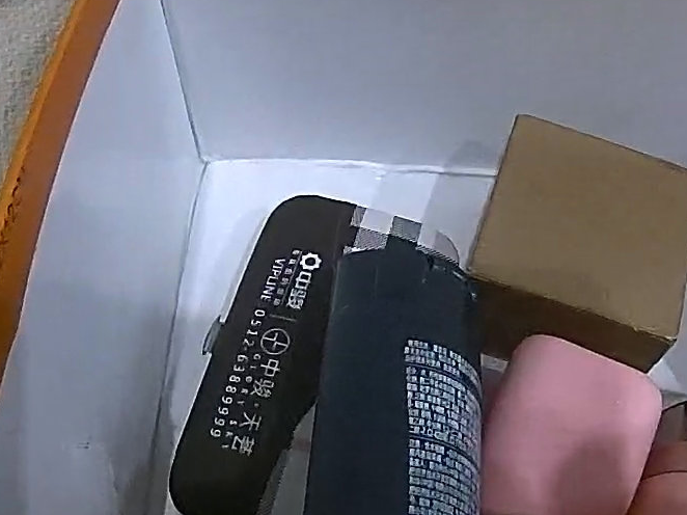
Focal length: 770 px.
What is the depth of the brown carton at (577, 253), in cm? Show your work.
Physical size ≈ 5.7 cm
Edges: (480, 226), (684, 284)
Apparent size = √((684 - 480)² + (284 - 226)²) = 212 px
Distance = focal length · physical size / apparent size = 770 · 5.7 / 212 = 20.7 cm
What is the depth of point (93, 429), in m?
0.17
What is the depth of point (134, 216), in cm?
18.5
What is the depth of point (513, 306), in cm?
19.4
